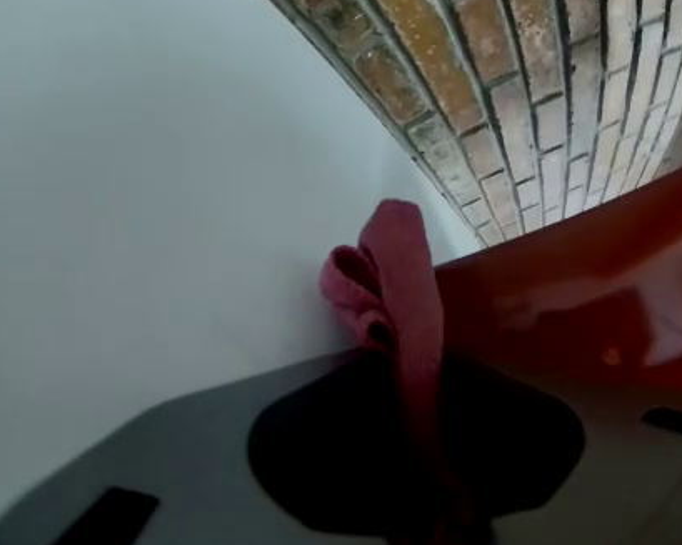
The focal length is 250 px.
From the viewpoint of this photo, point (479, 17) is 13.5 centimeters away.
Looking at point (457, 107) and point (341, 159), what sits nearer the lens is point (341, 159).
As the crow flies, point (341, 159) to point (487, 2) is 20.9 centimeters.
